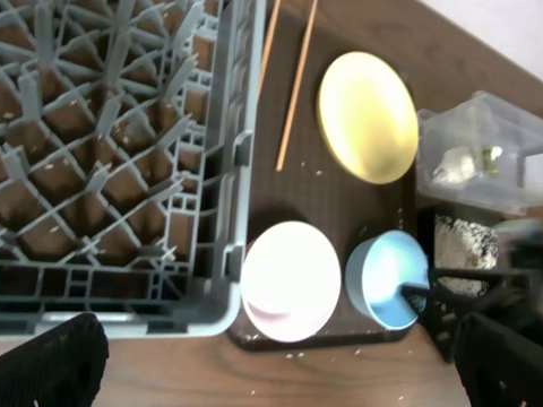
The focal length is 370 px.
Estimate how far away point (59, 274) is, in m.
0.300
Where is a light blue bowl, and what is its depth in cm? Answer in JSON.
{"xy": [387, 265], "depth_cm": 48.3}
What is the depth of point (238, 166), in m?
0.311
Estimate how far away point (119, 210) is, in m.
0.332
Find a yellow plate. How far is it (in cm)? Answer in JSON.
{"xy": [367, 112], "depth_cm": 52.0}
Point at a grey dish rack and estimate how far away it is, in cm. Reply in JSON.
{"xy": [85, 96], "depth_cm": 33.0}
